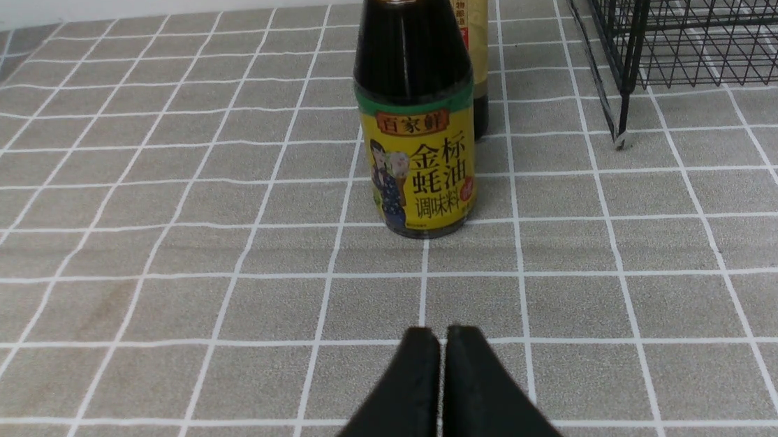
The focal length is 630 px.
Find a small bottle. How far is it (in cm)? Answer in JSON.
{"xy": [413, 77], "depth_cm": 26.3}
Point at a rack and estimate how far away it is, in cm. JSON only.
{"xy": [718, 21], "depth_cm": 46.2}
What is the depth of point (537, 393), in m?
0.254
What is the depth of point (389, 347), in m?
0.274
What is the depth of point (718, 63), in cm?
43.4
